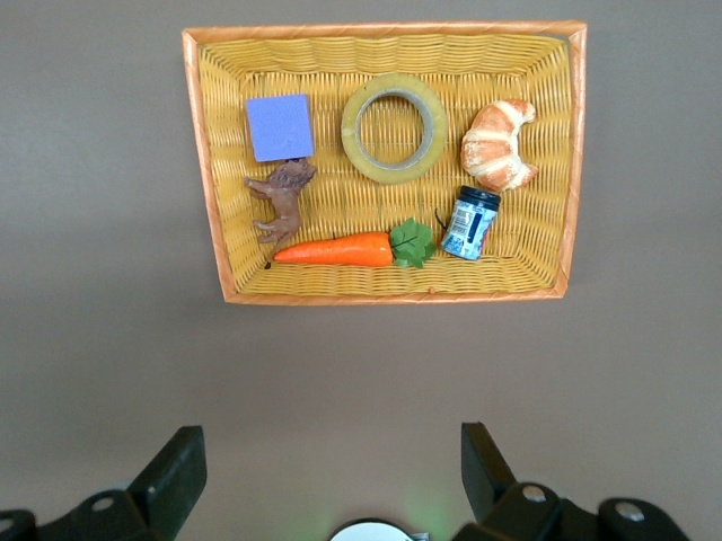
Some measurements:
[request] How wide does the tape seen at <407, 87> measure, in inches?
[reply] 4.4
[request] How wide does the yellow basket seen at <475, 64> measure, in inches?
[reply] 15.6
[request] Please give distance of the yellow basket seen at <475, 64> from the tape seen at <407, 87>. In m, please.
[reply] 0.078
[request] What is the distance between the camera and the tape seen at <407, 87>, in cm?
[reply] 46.1
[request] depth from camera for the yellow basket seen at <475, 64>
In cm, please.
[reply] 46.5
